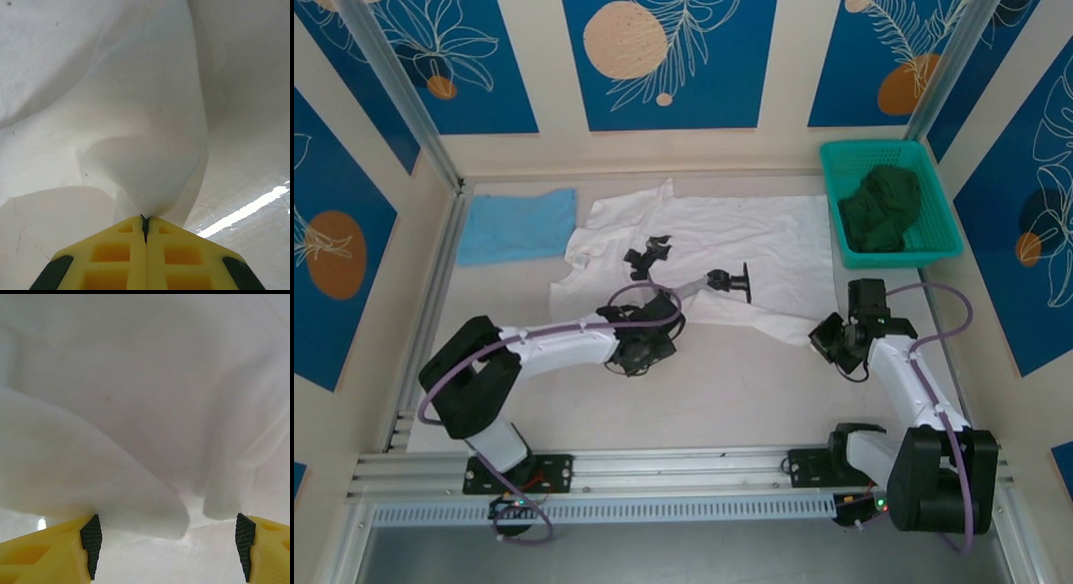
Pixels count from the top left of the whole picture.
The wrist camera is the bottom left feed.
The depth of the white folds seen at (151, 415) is 10 centimetres.
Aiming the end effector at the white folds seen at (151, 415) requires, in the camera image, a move up.
